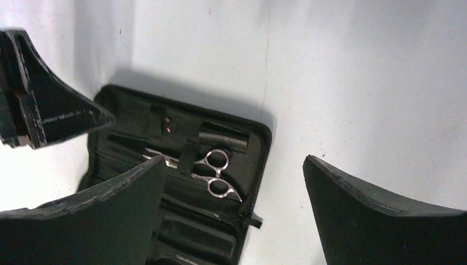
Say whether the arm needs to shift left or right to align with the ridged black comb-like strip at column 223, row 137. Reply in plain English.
left
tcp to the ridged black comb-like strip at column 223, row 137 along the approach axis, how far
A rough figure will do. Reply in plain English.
It's 81 mm.
